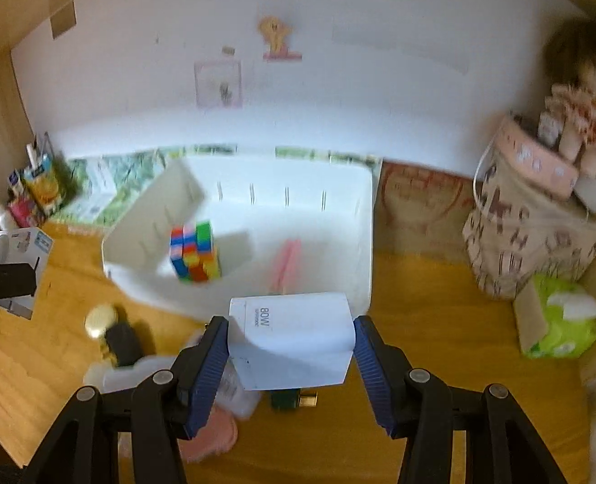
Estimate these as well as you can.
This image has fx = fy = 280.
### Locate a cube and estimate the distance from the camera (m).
(194, 257), 0.314 m

